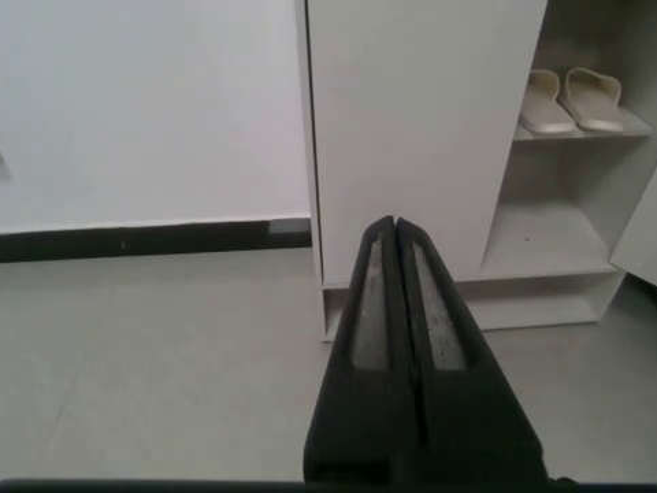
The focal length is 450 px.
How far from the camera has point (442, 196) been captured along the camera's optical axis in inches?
23.39

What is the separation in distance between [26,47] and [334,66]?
1.786ft

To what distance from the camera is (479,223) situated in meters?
0.63

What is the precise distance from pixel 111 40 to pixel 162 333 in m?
0.49

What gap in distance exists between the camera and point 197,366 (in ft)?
2.54

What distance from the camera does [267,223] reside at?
93.7cm

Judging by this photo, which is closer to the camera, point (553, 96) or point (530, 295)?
point (553, 96)

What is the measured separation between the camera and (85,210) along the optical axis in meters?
0.91

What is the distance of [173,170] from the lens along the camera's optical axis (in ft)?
2.84

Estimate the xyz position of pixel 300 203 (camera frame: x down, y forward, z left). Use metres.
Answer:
(-0.086, 0.913, 0.055)

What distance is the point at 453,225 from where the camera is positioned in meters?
0.63

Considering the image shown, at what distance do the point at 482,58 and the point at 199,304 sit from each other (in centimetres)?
65.1

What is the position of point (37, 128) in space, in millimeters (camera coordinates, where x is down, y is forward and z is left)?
(-202, 804, 496)

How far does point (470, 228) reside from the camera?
2.088 feet

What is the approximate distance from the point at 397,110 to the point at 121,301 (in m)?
0.66

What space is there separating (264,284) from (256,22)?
1.519 feet

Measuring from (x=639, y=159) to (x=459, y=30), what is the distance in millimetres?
397

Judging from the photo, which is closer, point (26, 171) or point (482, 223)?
point (482, 223)

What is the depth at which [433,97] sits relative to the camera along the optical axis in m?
0.50

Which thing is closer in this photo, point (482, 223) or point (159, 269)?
point (482, 223)

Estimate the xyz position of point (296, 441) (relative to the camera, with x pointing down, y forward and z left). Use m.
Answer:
(0.291, 0.672, 0.047)
